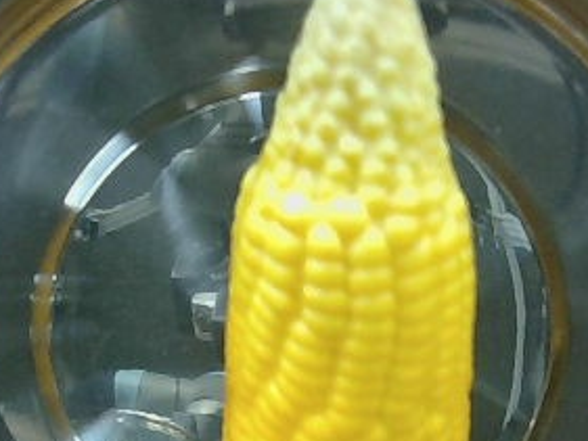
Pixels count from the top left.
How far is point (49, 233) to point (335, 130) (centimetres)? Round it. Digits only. 11
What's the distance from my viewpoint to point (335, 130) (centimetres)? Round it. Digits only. 15
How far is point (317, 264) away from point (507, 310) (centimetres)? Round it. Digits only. 10
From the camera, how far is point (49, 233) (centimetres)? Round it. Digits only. 23
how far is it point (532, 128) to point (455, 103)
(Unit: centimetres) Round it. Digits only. 2
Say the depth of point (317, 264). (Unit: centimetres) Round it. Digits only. 15
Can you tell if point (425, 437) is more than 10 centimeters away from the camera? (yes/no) yes
